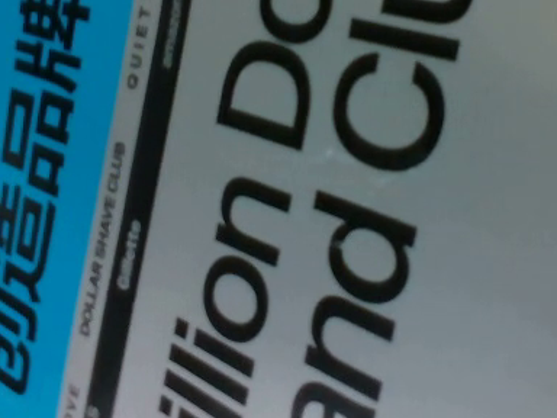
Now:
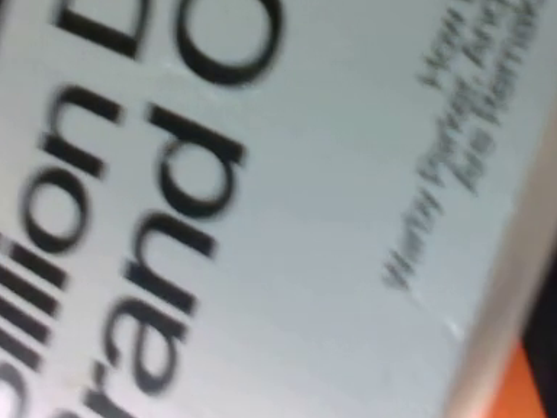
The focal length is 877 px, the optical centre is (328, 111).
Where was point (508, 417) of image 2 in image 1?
hidden
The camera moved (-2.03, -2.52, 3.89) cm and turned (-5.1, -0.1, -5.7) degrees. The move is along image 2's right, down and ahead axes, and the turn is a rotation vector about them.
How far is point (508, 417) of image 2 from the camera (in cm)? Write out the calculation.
Match in image 1: hidden, so can't triangulate
Depth by eye ~ 13.6 cm
